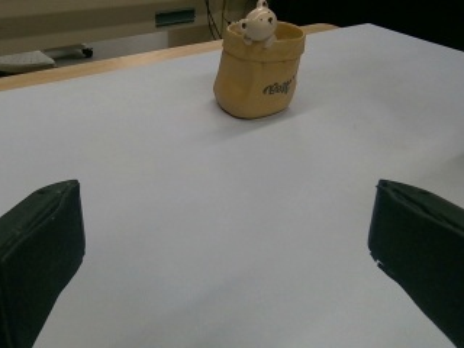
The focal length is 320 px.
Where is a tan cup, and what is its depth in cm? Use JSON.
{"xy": [254, 87], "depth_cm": 29.7}
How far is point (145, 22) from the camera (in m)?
1.466
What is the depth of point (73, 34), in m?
1.342
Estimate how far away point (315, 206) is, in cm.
23.0
